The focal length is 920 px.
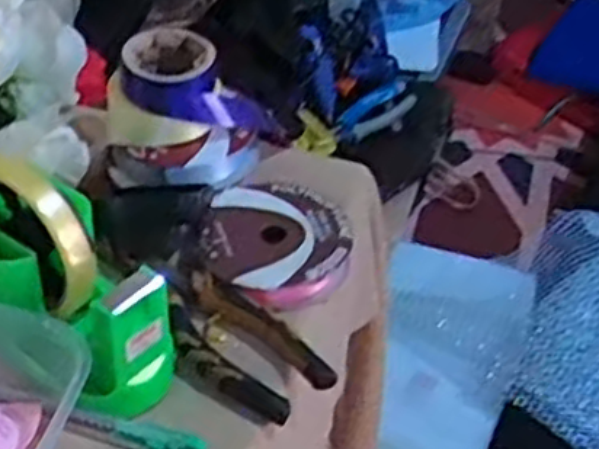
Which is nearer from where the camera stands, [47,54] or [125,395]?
[125,395]

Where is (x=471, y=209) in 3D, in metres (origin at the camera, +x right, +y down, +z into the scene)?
(0.281, -0.021, 1.569)

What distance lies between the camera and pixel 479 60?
171.5 cm

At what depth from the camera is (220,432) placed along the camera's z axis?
0.48 metres

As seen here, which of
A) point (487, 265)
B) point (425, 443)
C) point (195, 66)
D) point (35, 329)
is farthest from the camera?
point (487, 265)

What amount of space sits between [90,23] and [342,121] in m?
0.30

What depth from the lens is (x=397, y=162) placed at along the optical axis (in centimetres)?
107.3

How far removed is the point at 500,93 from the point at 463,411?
2.499 ft

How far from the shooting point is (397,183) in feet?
3.54

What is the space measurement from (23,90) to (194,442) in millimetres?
306

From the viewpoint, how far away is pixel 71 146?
582mm

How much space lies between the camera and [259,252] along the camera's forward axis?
558 millimetres

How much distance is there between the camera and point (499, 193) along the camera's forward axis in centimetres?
158.8

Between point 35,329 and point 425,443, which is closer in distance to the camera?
point 35,329

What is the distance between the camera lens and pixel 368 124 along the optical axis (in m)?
1.07

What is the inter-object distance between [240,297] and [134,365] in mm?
88

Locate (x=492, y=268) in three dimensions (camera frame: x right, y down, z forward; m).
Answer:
(0.255, 0.061, 1.263)

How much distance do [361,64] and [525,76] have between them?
2.209 feet

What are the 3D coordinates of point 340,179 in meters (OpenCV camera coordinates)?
(0.028, -0.031, 0.658)

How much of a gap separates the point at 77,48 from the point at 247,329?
0.886 ft

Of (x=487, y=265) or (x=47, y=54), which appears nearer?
(x=47, y=54)

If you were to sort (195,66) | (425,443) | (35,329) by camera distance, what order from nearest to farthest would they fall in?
(35,329) < (195,66) < (425,443)

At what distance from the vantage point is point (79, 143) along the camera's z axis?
584 mm
